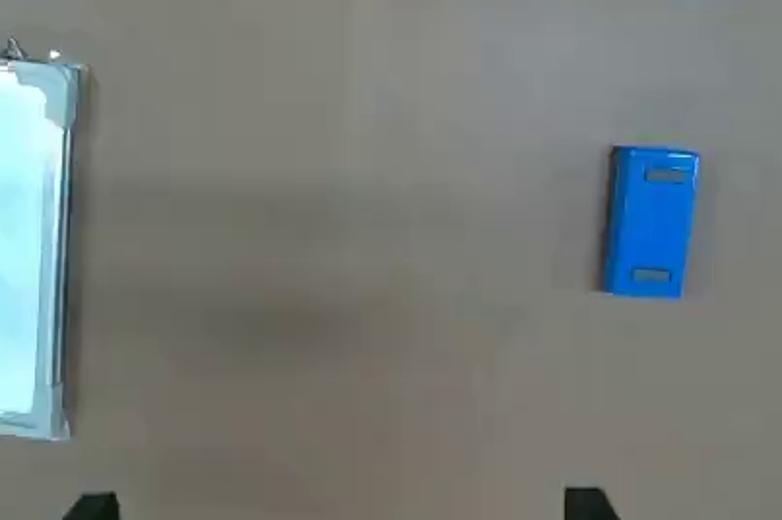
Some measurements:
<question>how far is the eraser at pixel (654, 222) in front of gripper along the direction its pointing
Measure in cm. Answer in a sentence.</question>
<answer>I'd say 38.7 centimetres.</answer>
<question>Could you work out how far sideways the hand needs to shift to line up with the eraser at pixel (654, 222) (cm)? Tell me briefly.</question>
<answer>Looks like 19.6 centimetres to the right.</answer>
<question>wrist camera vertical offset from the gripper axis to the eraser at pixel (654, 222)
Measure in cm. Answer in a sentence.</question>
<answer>That's 1.6 centimetres up, gripper frame.</answer>
